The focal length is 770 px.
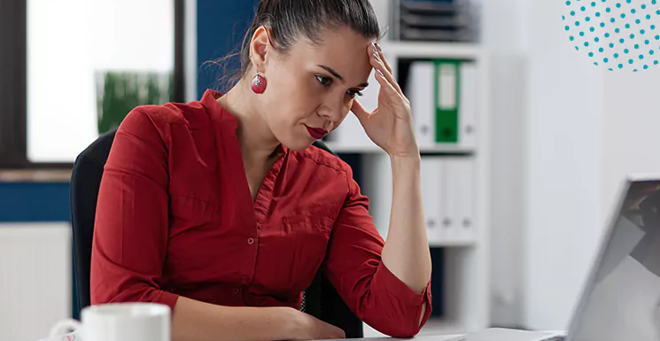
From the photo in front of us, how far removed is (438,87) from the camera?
112 inches

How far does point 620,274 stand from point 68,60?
9.30 feet

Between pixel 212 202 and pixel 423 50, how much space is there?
1722mm

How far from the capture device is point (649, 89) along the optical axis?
2658mm

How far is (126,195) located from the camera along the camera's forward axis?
1.16 meters

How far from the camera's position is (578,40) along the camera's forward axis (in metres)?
2.76

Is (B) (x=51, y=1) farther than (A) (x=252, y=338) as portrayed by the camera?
Yes

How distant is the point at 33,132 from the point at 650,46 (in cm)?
238

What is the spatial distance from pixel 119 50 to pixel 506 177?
1.69 meters

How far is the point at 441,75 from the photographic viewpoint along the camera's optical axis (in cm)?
284

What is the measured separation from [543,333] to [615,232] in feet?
1.52

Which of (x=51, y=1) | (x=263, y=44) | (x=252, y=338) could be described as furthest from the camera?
(x=51, y=1)

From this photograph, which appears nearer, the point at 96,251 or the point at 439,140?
the point at 96,251

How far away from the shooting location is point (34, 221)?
301 centimetres

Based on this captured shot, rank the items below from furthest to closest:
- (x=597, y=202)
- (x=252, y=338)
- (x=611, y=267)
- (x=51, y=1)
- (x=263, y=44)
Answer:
(x=51, y=1), (x=597, y=202), (x=263, y=44), (x=252, y=338), (x=611, y=267)

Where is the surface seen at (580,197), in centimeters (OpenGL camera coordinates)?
(90, -10, -276)

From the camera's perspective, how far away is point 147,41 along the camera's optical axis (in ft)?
10.6

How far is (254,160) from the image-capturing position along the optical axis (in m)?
1.38

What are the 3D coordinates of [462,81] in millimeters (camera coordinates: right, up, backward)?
(490, 329, -2862)

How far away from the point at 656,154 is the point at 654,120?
0.12 metres

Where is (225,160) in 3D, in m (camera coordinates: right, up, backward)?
(-0.18, 0.02, -1.31)

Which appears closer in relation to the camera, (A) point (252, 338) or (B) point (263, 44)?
(A) point (252, 338)

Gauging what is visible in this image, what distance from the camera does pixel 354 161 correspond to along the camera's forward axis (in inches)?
126
